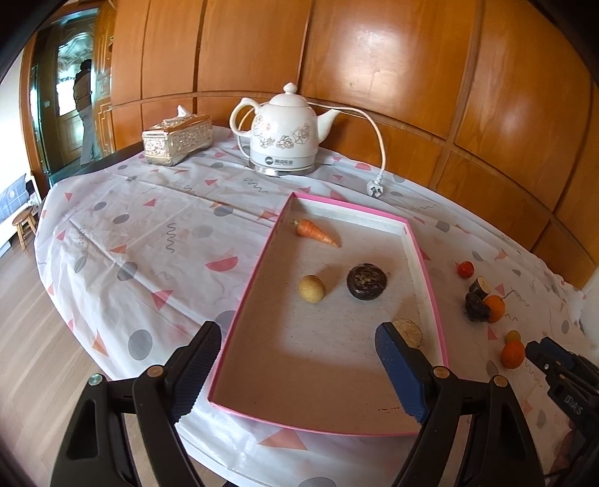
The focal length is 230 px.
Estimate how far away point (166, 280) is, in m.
0.222
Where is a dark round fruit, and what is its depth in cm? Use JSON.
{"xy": [367, 281], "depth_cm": 22.6}
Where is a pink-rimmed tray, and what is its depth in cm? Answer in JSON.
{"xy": [298, 364], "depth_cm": 17.8}
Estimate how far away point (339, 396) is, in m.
0.160
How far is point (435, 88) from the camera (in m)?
0.327
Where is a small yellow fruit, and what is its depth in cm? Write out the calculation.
Location: (310, 288)
Edge pixels: (302, 278), (320, 300)
Apparent size = √((320 - 302)² + (300 - 278)²) = 28 px
Physical size ≈ 2.7 cm
Distance = focal length × physical size / apparent size = 230 × 2.7 / 28 = 22.2 cm
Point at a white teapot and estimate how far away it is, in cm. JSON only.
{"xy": [285, 134], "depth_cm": 38.9}
